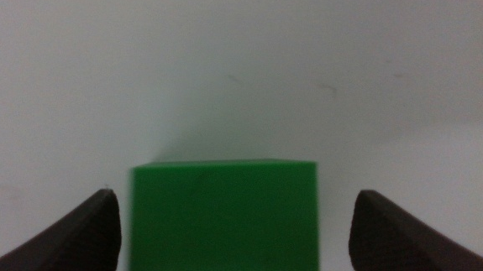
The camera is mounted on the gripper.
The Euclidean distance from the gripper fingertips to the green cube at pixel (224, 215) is 1.4 cm.
